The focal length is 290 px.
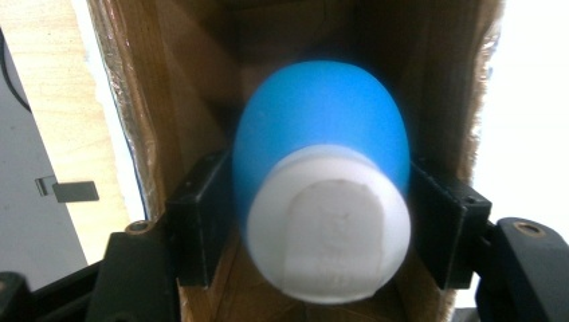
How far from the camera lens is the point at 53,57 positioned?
248mm

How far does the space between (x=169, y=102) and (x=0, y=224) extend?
1306 mm

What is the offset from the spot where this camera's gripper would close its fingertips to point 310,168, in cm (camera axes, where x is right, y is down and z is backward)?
(-0.4, -0.6, 4.8)

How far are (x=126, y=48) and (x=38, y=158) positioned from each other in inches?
43.42

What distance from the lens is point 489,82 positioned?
0.247ft

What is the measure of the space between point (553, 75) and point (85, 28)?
0.37 m

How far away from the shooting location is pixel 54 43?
244 mm

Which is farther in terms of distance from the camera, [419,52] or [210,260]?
[419,52]

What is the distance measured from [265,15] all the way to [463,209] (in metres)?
0.20

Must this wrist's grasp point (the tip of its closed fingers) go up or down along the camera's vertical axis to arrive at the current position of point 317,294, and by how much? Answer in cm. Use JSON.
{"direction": "down", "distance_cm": 2.4}

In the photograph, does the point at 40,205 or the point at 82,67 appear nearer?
the point at 82,67

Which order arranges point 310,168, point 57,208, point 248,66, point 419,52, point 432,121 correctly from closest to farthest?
point 310,168
point 432,121
point 419,52
point 248,66
point 57,208

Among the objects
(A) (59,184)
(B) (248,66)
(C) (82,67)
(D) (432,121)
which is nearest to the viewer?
(D) (432,121)

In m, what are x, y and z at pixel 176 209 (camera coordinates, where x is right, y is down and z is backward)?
(-0.026, 0.012, -0.070)

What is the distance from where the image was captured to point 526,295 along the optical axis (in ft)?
0.18

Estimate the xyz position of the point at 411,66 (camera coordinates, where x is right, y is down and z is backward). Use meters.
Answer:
(0.050, -0.038, -0.115)

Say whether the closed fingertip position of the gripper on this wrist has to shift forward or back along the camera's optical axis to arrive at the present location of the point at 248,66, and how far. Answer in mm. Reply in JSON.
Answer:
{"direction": "forward", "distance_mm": 115}

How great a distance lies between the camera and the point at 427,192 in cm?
7.9

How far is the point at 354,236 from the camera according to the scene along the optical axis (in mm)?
66

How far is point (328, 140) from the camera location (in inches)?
2.89

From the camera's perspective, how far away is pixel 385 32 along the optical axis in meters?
0.15

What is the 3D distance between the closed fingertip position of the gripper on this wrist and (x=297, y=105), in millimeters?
41

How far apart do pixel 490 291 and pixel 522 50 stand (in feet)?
0.75

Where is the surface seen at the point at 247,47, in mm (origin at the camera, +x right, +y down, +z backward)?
(-29, -88, -225)

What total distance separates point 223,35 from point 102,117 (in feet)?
0.51

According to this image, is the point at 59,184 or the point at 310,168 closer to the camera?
the point at 310,168

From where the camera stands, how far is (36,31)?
242 mm
